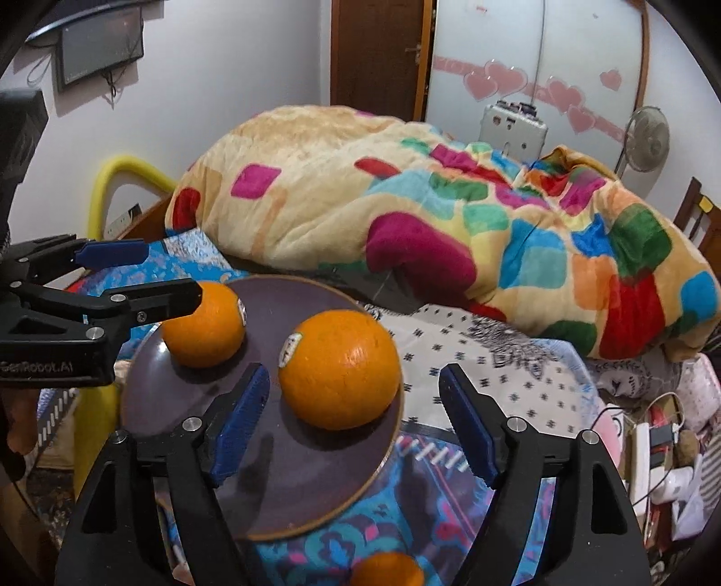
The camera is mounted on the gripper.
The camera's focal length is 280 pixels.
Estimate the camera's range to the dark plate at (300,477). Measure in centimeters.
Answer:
13.1 centimeters.
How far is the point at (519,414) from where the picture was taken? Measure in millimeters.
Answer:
Roughly 158 millimeters from the viewpoint.
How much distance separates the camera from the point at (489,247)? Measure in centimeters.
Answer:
Maybe 36.2 centimeters.
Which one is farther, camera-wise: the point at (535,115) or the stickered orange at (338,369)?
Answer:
It's the point at (535,115).
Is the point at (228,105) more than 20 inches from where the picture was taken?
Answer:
yes
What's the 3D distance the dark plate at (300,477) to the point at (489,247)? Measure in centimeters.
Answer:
The distance is about 36.7 centimeters.
